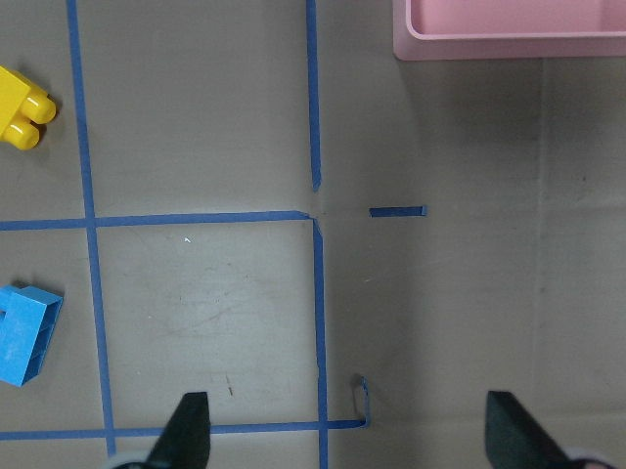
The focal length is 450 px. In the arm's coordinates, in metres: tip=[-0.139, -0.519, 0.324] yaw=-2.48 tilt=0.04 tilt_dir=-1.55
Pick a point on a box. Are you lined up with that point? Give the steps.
Box: at (509, 44)
Spot straight below the gripper: (321, 266)
Error right in the image ≈ 0.163 m
Error up in the image ≈ 0.201 m
Image right, in the arm's axes = (cos(yaw), sin(yaw)) = (cos(-2.48), sin(-2.48)) = (-0.789, -0.614)
Image up, in the arm's axes = (-sin(yaw), cos(yaw)) = (0.614, -0.789)
Move = error right * image right + error up * image up = 0.163 * (-0.789, -0.614) + 0.201 * (0.614, -0.789) = (-0.005, -0.259) m
Goal = tip + move = (-0.139, -0.519) + (-0.005, -0.259) = (-0.144, -0.778) m
Length of the move = sqrt((-0.005)^2 + (-0.259)^2) = 0.259 m
Lined up (within 0.02 m)? 0.259 >= 0.02, so no
